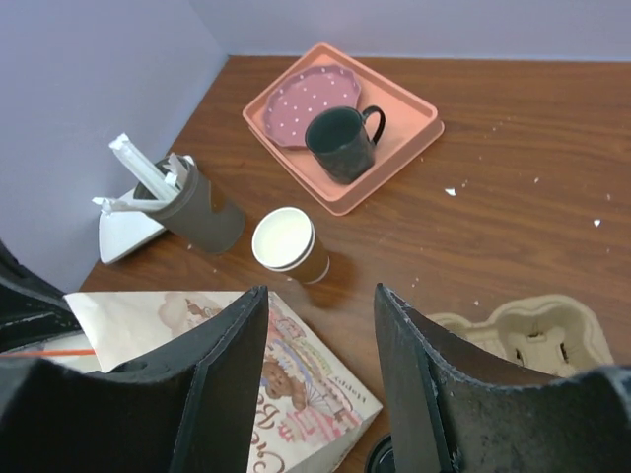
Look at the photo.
camera range to the pink tray at (414, 148) - 61.5 cm
camera range to point (367, 375) - 50.5 cm
camera range to point (55, 253) - 77.9 cm
camera range to point (324, 68) - 74.6 cm
